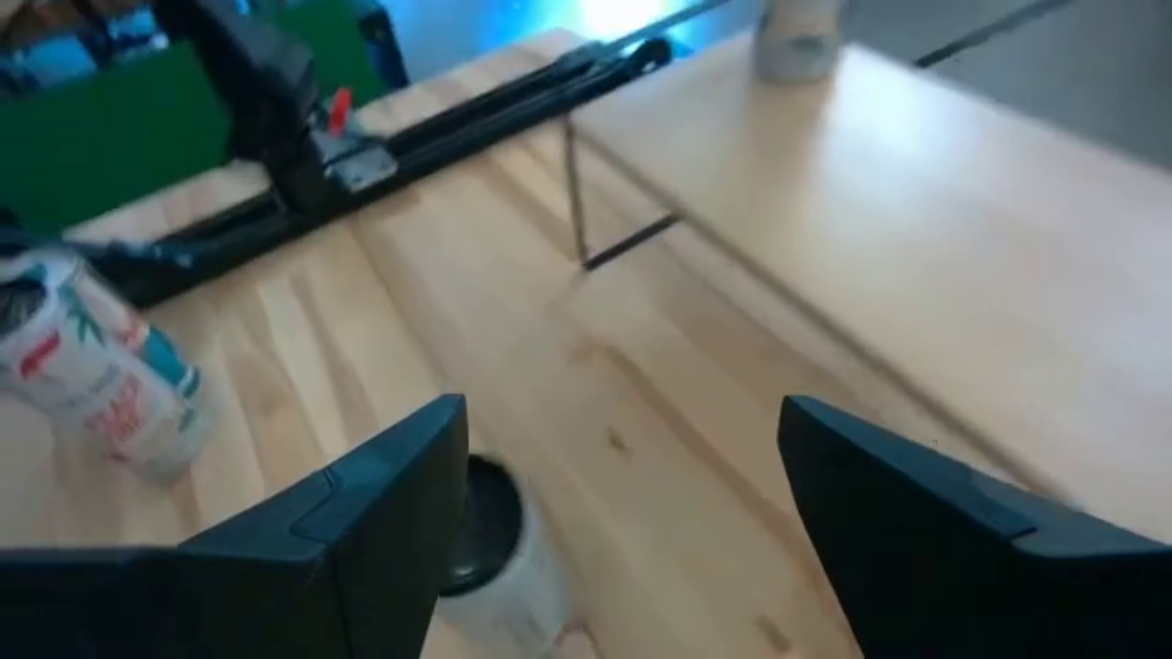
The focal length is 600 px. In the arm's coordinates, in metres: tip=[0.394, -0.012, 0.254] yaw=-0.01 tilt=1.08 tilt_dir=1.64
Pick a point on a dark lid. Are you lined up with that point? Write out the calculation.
Dark lid: pixel (495, 511)
Spot straight below the gripper: below the picture
Gap right in the picture ~ -0.060 m
Gap up in the picture ~ 0.034 m
Picture right, in the arm's axes = (cos(yaw), sin(yaw)) = (cos(-0.01), sin(-0.01)) = (1.000, -0.010)
Picture up, in the arm's axes = (-sin(yaw), cos(yaw)) = (0.010, 1.000)
Move = gap right * picture right + gap up * picture up = -0.060 * (1.000, -0.010) + 0.034 * (0.010, 1.000) = (-0.060, 0.035) m
New position = tip + move = (0.394, -0.012) + (-0.060, 0.035) = (0.334, 0.023) m
Distance to move = sqrt((-0.060)**2 + 0.035**2) = 0.069 m
Lined up (within 0.02 m)? 0.069 >= 0.02, so no
